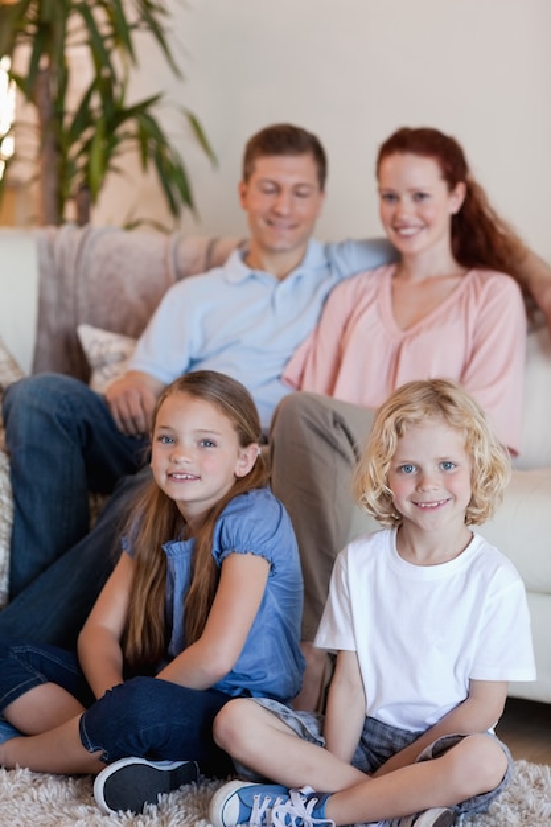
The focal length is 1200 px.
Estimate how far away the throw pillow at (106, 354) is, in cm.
280.3
